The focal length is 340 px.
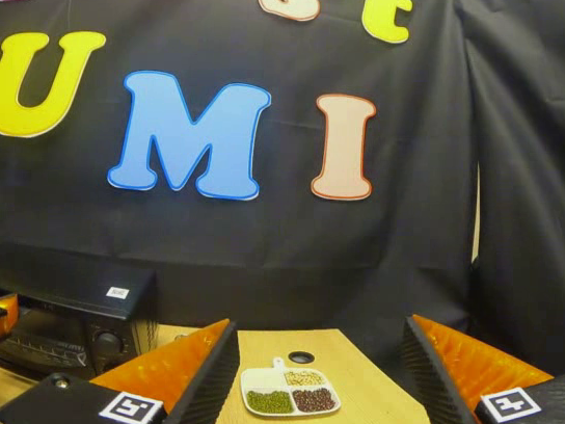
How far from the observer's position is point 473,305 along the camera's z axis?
81.0 cm

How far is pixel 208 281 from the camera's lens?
731 mm

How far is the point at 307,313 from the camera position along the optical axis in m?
0.78

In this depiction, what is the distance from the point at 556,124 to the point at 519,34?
34.0cm

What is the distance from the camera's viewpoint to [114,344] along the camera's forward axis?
371 millimetres

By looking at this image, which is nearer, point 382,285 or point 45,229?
point 45,229

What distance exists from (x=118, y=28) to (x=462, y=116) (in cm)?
96.4

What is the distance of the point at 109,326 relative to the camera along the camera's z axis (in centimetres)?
37.2

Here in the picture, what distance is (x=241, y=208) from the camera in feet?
2.43

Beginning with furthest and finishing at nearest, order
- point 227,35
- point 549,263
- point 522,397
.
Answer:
point 227,35 → point 549,263 → point 522,397

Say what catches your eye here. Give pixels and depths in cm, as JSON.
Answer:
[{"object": "divided dish", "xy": [290, 391], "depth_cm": 48.4}, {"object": "oven", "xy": [70, 318], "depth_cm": 35.8}]

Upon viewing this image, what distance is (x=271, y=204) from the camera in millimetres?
753

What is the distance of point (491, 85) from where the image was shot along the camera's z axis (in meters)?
0.74

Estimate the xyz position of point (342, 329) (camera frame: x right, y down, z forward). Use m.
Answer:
(0.146, 0.347, 0.801)

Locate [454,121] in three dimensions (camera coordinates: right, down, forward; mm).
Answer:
(477, -283, 808)

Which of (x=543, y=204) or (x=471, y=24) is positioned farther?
(x=471, y=24)

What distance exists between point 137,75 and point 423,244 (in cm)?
85.6

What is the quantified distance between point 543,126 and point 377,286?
2.075 ft
